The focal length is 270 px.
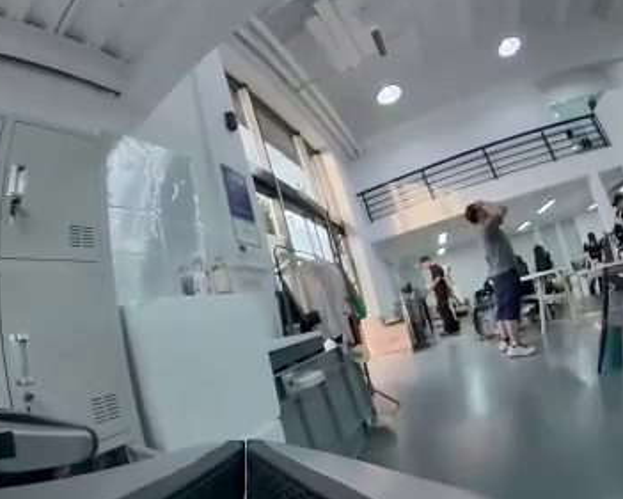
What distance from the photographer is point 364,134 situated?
6.31 meters

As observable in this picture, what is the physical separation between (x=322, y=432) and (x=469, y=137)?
6.42 m

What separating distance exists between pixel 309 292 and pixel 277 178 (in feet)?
5.75

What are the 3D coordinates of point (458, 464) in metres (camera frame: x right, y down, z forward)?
(0.788, 0.991, 1.024)

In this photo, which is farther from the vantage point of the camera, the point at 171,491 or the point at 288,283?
the point at 288,283

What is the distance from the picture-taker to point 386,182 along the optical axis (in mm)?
6081

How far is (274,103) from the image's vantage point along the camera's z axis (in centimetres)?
432.6

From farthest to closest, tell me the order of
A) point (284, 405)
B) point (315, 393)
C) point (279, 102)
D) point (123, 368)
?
point (279, 102) → point (315, 393) → point (284, 405) → point (123, 368)

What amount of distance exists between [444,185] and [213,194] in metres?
5.25

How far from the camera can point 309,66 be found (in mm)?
4321

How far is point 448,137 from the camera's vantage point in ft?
18.76

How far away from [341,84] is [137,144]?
194.17 inches

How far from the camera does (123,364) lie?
0.52 m

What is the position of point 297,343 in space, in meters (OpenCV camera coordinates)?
(-0.065, 0.492, 1.356)

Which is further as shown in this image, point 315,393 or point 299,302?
point 299,302

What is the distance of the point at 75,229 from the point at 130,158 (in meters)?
0.43

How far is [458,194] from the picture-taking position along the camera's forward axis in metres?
5.44

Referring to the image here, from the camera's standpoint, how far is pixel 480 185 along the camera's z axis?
5301 millimetres

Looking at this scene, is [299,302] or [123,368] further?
[299,302]

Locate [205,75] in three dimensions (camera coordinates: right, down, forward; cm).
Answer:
(-92.9, -172.1, 232.1)

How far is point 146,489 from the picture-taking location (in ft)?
0.15

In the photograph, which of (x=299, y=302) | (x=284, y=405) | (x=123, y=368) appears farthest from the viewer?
(x=299, y=302)

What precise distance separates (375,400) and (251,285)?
1439mm
